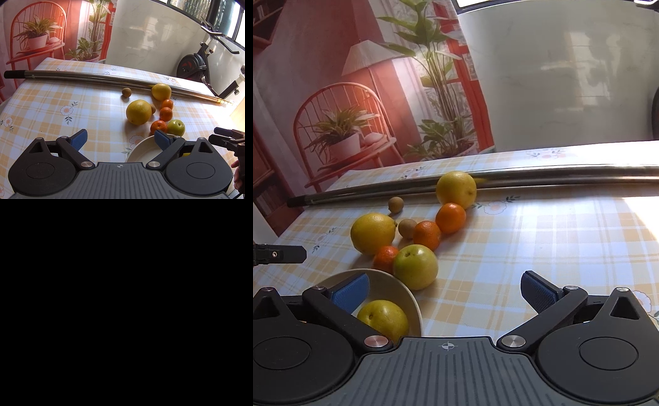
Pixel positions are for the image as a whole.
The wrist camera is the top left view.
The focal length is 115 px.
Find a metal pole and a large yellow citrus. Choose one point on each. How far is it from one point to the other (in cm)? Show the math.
Metal pole: pixel (76, 75), depth: about 32.1 cm
Large yellow citrus: pixel (139, 112), depth: about 23.2 cm
Gap in the image plane: about 19.7 cm
Depth gap = 32.1 - 23.2 = 8.9 cm
Straight-line distance = sqrt(gap in the image plane^2 + depth gap^2) = sqrt(19.7^2 + 8.9^2) = 21.6 cm
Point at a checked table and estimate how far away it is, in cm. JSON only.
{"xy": [46, 107], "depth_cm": 24.0}
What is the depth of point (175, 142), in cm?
8.9
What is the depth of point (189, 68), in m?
1.143
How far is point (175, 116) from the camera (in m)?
0.314
